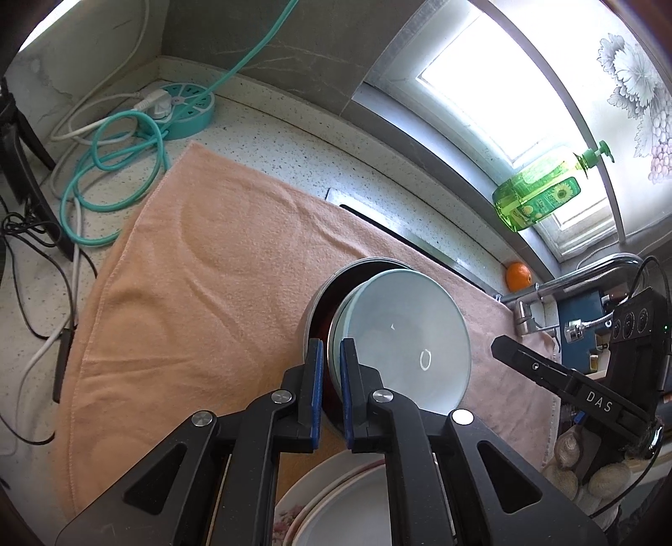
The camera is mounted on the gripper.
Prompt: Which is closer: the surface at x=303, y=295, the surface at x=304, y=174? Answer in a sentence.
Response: The surface at x=303, y=295 is closer.

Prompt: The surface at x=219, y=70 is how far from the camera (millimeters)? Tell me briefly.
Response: Close to 282 millimetres.

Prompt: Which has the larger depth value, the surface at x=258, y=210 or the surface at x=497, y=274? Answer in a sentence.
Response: I think the surface at x=497, y=274.

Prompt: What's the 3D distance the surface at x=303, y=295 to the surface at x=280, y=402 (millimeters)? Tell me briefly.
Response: Just about 160 millimetres.

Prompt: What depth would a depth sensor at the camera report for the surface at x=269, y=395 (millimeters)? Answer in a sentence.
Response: It's about 79 millimetres away.

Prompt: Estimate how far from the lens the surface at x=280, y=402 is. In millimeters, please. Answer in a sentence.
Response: It's 76 millimetres away.

